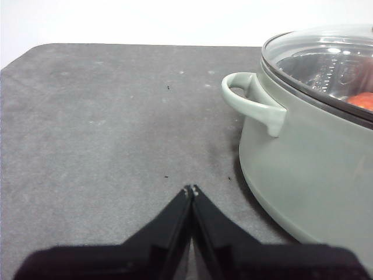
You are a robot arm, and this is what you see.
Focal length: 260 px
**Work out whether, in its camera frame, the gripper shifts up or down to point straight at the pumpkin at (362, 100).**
up

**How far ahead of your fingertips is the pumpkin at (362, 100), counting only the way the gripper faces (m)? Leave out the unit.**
0.147

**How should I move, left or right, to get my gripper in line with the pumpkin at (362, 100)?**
right

